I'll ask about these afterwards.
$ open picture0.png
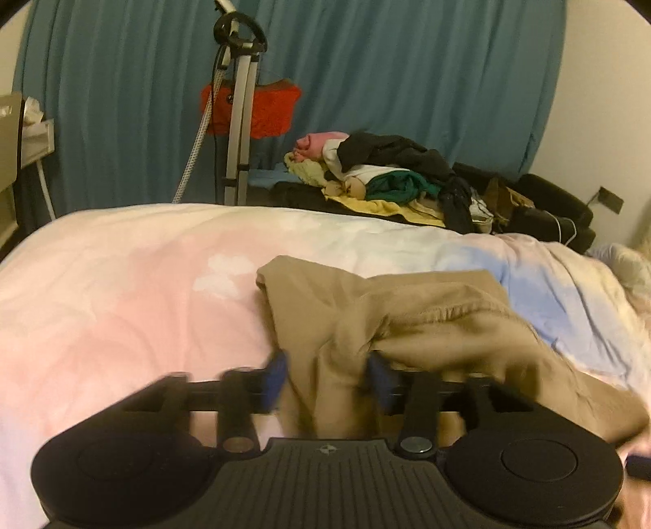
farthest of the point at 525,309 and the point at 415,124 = point at 415,124
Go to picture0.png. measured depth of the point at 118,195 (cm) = 118.7
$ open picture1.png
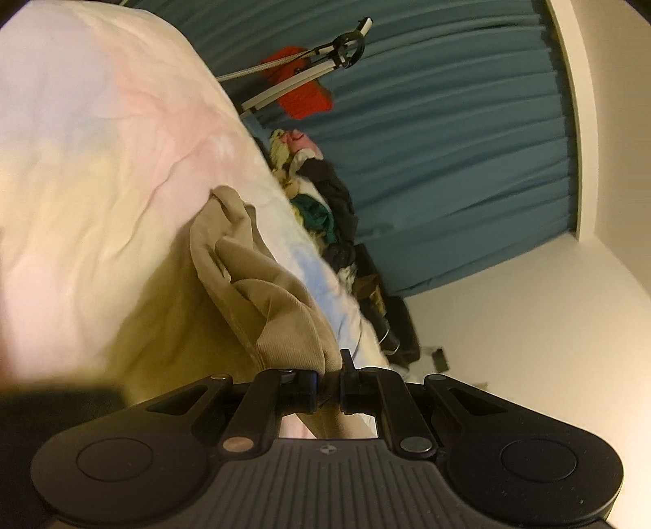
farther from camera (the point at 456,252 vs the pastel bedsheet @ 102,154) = point at 456,252
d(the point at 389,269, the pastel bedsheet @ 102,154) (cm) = 208.8
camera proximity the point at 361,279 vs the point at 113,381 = point at 113,381
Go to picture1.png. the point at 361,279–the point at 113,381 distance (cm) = 179.0
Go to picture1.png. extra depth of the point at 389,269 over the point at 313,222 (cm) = 82.1
